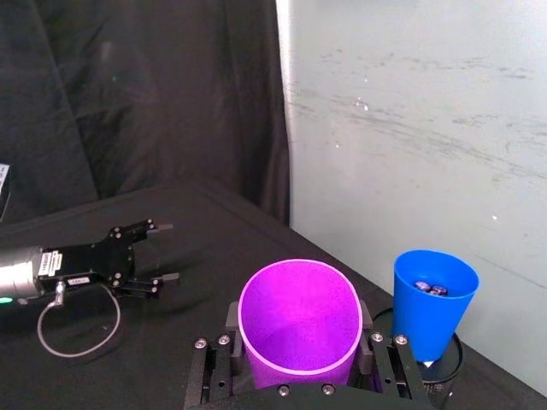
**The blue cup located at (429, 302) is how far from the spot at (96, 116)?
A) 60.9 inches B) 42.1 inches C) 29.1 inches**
C

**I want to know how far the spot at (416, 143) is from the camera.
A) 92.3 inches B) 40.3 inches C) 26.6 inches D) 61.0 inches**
C

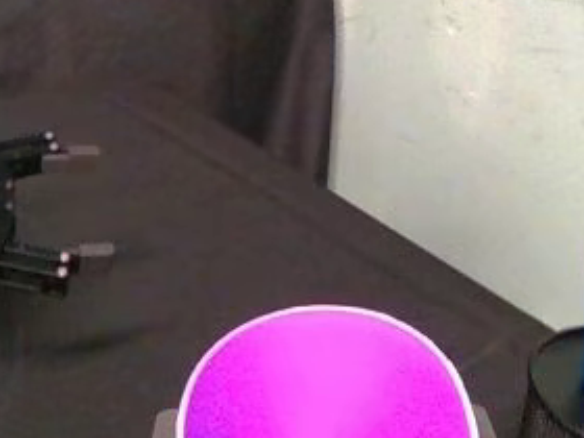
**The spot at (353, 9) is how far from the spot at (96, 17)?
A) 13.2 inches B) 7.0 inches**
A

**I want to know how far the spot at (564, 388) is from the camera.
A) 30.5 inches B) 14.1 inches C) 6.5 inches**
B

